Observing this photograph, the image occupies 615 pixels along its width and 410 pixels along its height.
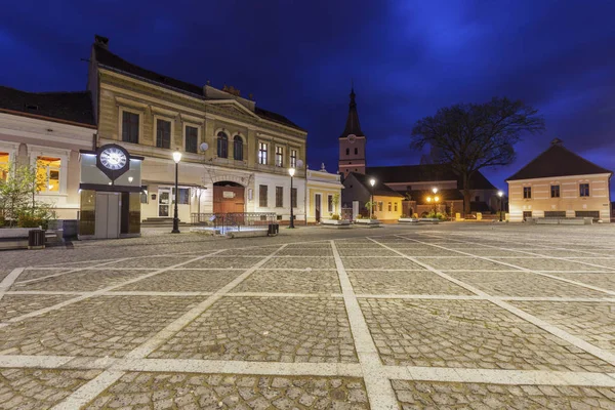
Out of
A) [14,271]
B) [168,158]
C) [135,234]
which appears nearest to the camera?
[14,271]

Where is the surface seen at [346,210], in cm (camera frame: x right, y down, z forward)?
(579, 83, 4116)

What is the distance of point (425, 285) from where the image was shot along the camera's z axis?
5.16 metres

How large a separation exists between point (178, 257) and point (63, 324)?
516 cm

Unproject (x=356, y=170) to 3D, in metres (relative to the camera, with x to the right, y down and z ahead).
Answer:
(10.59, -7.47, 61.00)

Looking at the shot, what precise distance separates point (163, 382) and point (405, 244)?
37.1 ft

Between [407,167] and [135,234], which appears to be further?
[407,167]

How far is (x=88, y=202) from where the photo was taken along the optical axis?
503 inches

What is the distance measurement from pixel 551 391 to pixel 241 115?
2709 centimetres

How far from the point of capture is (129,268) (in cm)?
676

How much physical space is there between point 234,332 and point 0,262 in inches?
332

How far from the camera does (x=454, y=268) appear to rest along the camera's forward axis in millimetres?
6844

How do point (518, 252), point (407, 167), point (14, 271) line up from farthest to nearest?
point (407, 167) → point (518, 252) → point (14, 271)

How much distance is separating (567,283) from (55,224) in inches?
779

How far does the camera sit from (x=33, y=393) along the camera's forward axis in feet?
6.72

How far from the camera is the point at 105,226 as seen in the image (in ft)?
43.7

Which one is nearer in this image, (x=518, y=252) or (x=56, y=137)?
(x=518, y=252)

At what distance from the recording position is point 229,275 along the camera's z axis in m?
6.00

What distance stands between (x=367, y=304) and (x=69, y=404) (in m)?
3.30

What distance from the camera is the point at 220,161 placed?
24594mm

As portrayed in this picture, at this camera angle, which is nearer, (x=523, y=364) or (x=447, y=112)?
(x=523, y=364)

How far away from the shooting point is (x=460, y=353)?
8.75 ft

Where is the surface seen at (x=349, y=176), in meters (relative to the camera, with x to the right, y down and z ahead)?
(6.84, -4.64, 46.22)
